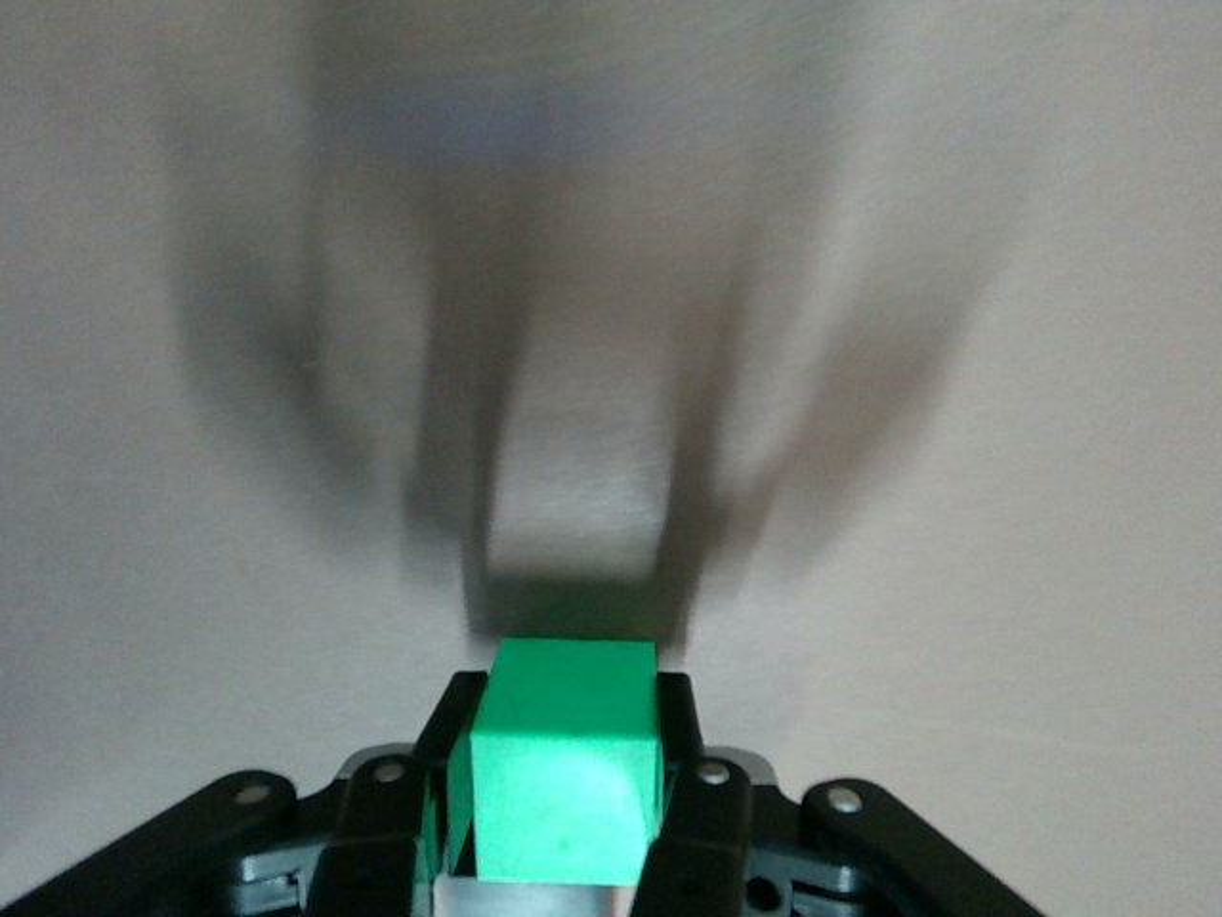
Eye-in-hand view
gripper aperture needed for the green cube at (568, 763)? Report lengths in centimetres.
3.3 cm.
